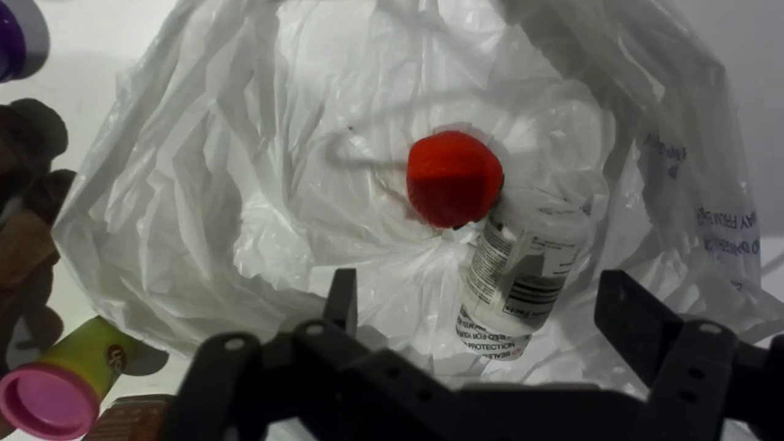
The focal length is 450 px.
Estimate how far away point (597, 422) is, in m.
0.086
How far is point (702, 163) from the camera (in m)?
0.187
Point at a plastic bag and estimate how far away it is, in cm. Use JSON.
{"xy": [201, 208], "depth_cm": 22.1}
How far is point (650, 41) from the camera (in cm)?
17.6
